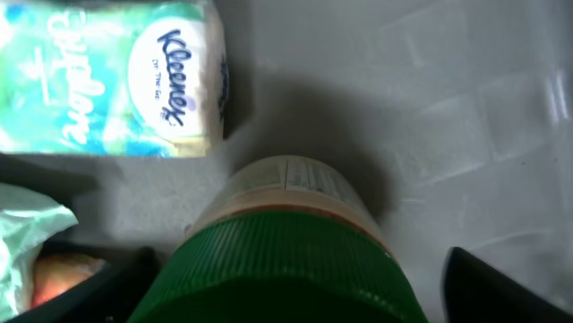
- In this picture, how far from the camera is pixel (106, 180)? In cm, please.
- around 12.8cm
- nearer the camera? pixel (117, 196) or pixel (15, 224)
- pixel (15, 224)
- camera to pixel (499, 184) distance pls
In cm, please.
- around 11.9cm
